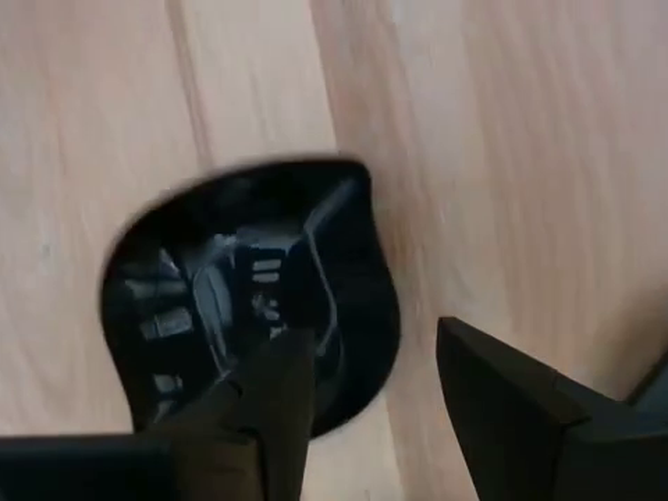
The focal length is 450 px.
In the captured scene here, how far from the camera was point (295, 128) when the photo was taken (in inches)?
5.88

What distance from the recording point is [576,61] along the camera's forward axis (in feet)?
0.469

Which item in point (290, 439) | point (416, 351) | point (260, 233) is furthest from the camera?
point (416, 351)

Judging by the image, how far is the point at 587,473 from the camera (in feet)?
0.173

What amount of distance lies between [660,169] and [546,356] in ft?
0.232

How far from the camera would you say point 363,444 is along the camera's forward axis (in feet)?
0.518

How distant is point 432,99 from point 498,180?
0.112 feet

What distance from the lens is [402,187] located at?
0.149 meters

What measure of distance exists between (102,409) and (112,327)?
0.143 feet

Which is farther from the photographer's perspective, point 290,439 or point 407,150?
point 407,150

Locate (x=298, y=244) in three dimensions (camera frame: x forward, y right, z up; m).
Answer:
(0.132, -0.010, 0.002)

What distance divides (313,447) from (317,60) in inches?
5.21

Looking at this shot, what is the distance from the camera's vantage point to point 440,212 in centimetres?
14.9

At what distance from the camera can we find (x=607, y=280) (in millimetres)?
148

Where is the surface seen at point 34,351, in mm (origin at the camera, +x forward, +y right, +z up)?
(162, -110, -37)

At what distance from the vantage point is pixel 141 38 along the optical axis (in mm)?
150
